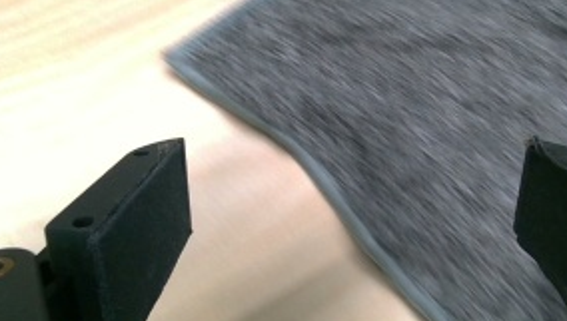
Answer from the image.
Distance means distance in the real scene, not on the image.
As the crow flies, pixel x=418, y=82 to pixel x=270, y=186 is 7.4 cm.
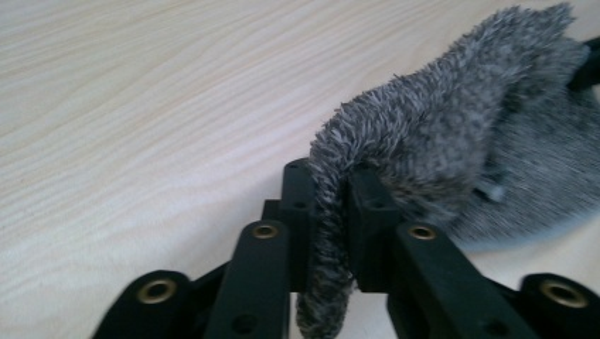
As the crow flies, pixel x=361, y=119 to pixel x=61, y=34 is 24.8 cm.
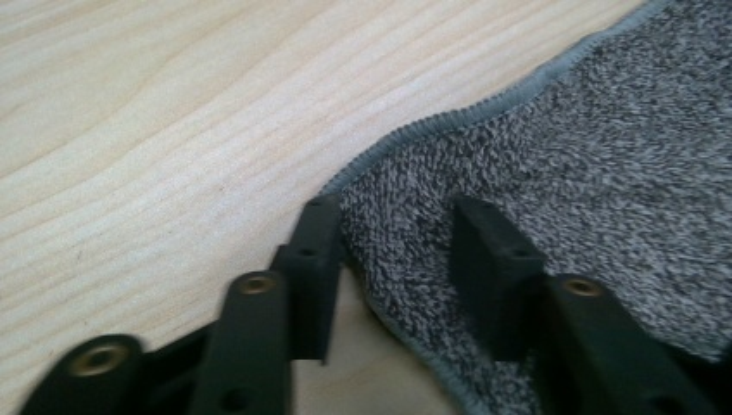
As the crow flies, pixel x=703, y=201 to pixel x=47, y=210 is 19.1 cm.
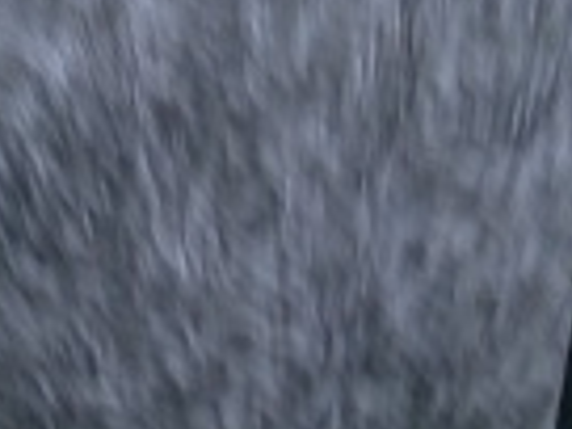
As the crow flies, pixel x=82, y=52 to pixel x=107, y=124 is 1.2 cm.
